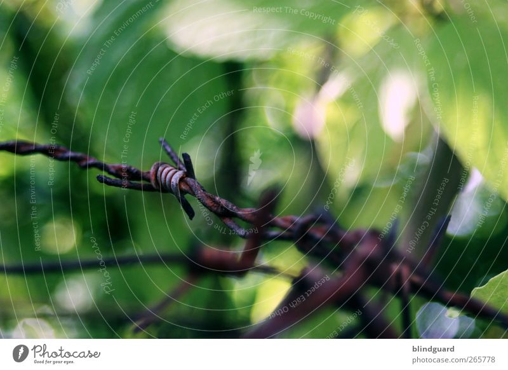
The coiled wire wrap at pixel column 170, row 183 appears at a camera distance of 268 mm.
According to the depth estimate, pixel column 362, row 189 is 311 mm from the camera.
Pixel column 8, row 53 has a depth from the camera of 302 mm.
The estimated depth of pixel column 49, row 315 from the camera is 310 mm.
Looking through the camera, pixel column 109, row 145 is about 306 mm away.
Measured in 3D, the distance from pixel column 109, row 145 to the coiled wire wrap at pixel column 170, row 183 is 50 mm.
